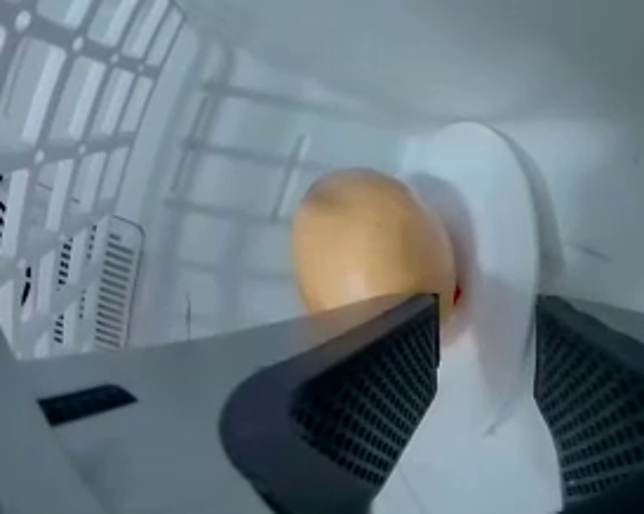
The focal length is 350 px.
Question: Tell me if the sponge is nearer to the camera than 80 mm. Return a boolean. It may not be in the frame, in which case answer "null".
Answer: null

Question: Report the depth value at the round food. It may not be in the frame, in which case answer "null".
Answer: 129 mm

